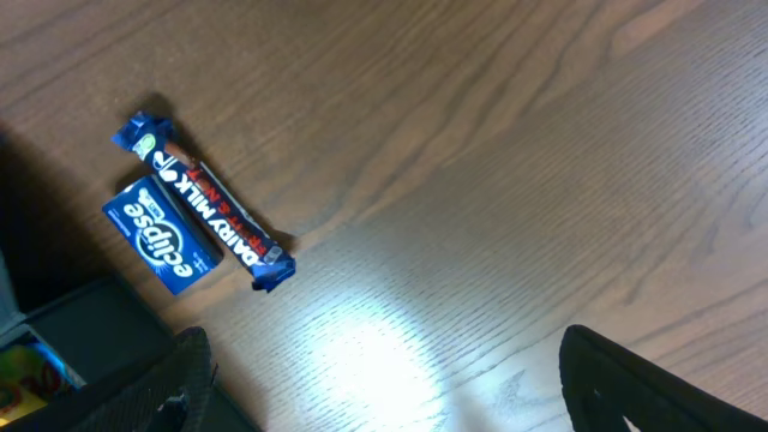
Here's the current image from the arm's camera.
Question: State the distance between the gripper fingertips and the blue Eclipse box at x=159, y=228. Tell me briefly.
Answer: I'd put it at 8.9 in.

